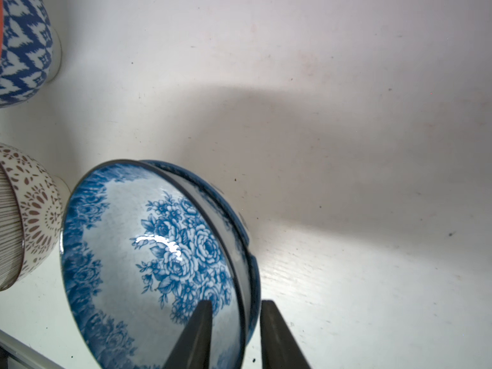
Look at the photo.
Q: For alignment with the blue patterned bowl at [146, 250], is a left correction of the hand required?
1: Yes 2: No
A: 1: Yes
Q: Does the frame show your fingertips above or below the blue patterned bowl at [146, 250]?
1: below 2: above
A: 1: below
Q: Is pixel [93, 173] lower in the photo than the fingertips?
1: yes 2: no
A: 2: no
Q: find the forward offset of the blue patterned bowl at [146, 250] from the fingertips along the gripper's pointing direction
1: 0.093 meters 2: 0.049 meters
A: 2: 0.049 meters
